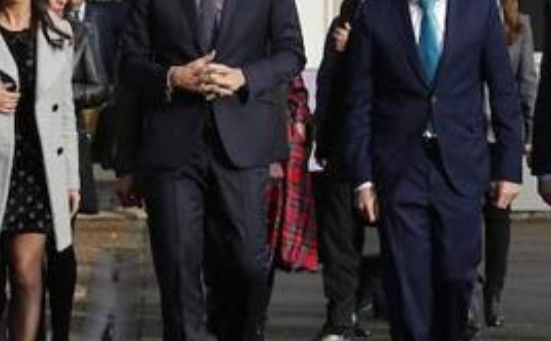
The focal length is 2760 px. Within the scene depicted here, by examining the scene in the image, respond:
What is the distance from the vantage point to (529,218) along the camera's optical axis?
20.0 metres

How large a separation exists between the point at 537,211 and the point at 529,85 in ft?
23.8

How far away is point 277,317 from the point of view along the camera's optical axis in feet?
44.9

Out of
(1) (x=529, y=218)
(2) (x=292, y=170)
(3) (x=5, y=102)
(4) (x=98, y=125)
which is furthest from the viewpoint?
(1) (x=529, y=218)

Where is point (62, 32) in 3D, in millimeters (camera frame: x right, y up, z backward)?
(-744, 484, -9665)

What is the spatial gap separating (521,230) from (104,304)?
18.5ft

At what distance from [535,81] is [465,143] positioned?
3.16 meters

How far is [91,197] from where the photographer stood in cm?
1226

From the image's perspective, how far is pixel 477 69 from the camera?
9.96 m

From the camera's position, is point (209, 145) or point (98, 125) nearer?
point (209, 145)

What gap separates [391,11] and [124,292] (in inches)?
192

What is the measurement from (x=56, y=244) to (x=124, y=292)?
16.6 feet

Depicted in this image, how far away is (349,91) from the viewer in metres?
10.0

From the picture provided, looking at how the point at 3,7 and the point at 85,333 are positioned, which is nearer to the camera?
the point at 3,7

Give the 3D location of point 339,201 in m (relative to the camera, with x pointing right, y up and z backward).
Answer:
(0.28, -0.13, -11.92)

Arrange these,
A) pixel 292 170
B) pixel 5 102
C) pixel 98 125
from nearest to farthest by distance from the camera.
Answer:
1. pixel 5 102
2. pixel 292 170
3. pixel 98 125

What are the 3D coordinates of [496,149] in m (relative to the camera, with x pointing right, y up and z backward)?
(0.80, 0.07, -9.95)

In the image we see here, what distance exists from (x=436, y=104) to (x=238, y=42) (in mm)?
764

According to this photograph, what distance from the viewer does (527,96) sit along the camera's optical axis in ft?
42.1

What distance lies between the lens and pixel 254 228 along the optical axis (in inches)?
399

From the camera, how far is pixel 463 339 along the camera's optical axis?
12.3 meters

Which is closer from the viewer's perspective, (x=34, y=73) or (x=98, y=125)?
(x=34, y=73)

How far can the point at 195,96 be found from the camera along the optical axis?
32.7 feet
